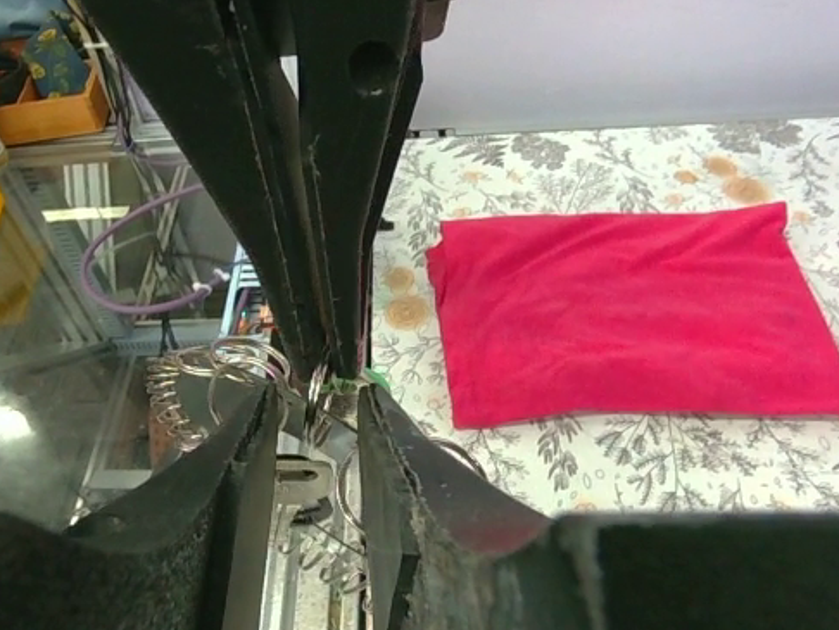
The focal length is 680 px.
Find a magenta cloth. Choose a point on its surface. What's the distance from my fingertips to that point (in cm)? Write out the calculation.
Where the fingertips would meet: at (318, 396), depth ≈ 14.9 cm
Magenta cloth: at (575, 313), depth ≈ 54.8 cm
Forward = object depth - fingertip depth = 54.8 - 14.9 = 39.9 cm
Right of the fingertips ≈ 20.7 cm
Down from the fingertips ≈ -1.7 cm
Distance = sqrt(forward^2 + right^2 + down^2) = sqrt(39.9^2 + 20.7^2 + (-1.7)^2) = 45.0 cm
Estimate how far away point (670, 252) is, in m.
0.58
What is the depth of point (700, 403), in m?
0.49
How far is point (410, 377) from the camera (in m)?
0.55
